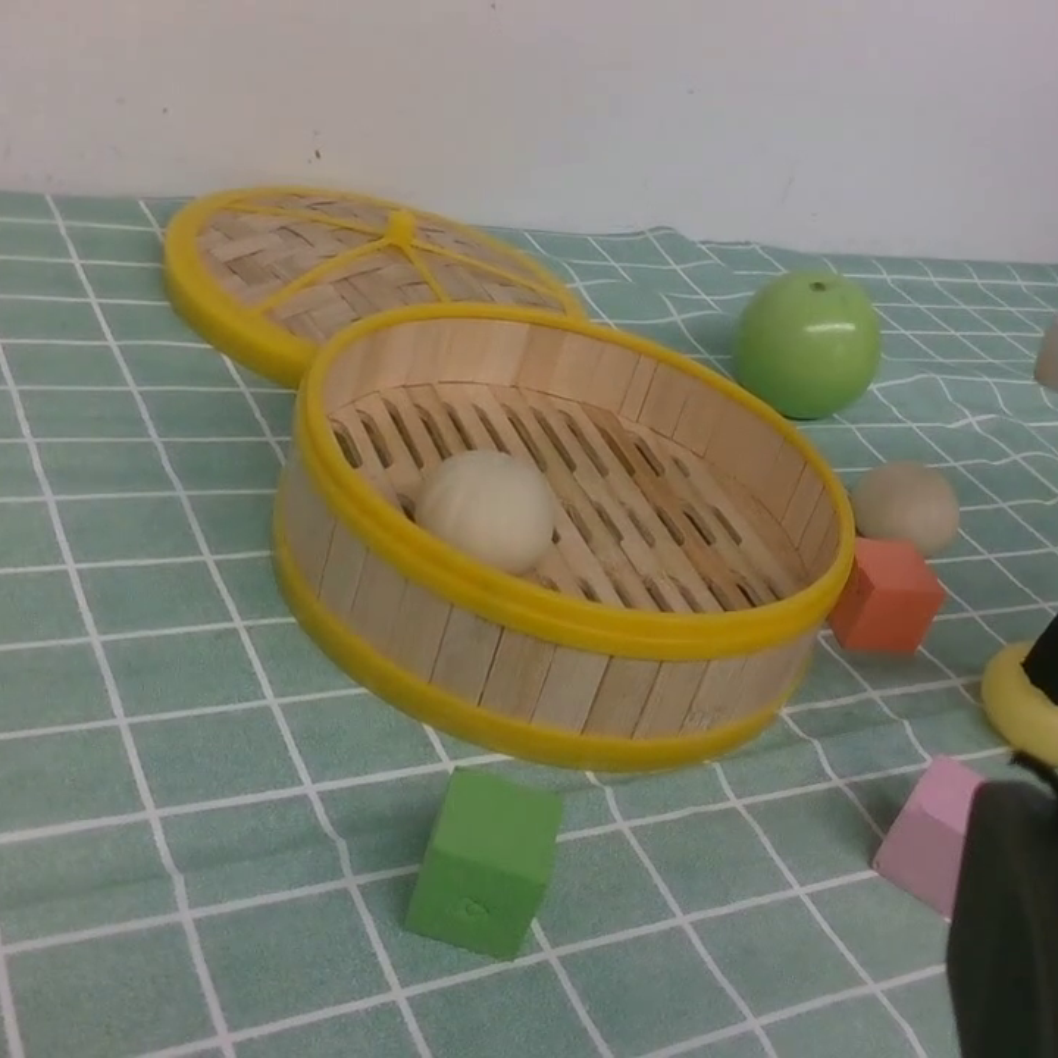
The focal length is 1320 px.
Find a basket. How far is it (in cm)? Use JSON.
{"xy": [613, 663], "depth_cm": 42.7}
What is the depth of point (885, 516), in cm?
59.2
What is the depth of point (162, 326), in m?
0.613
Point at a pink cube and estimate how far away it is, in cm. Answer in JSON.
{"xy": [920, 854], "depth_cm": 43.8}
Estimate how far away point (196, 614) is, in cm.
45.9
